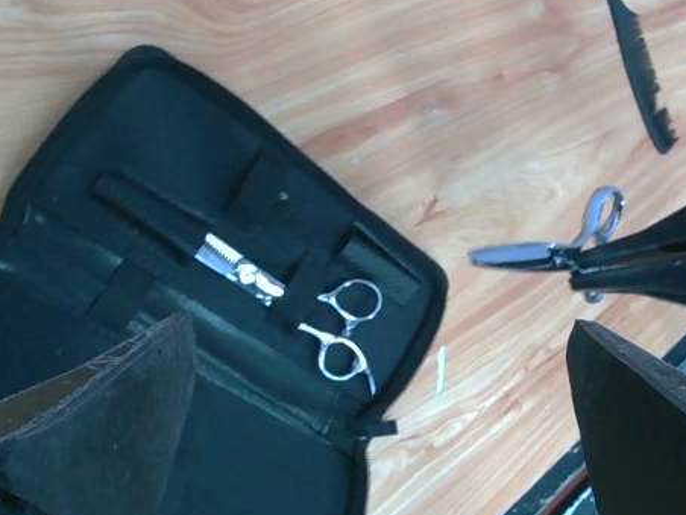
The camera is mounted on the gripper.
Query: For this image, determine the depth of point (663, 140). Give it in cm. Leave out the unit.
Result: 52.6
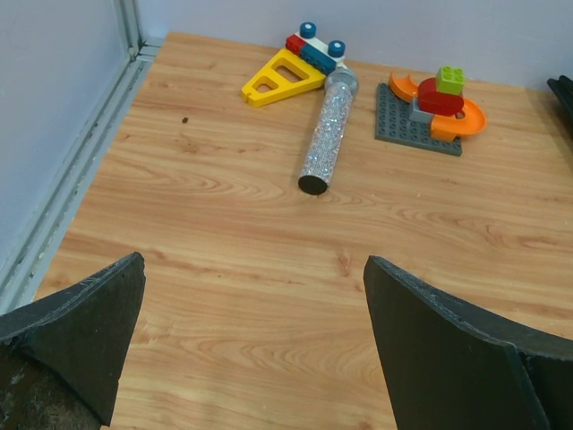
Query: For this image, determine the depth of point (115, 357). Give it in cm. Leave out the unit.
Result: 11.4
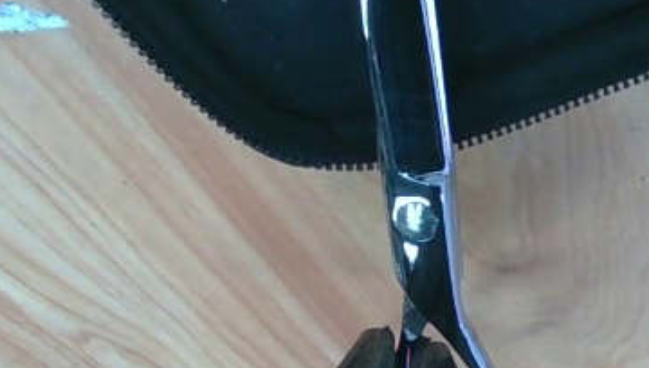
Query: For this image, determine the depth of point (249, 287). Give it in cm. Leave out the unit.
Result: 16.6
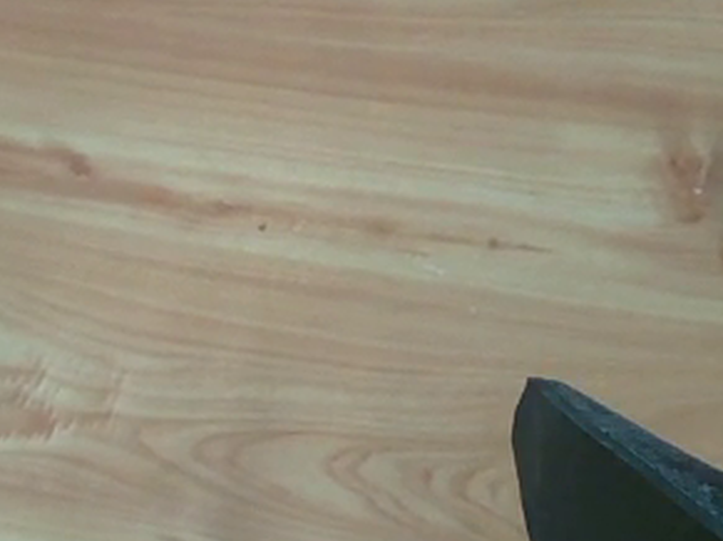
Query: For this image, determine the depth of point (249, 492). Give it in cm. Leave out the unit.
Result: 34.1
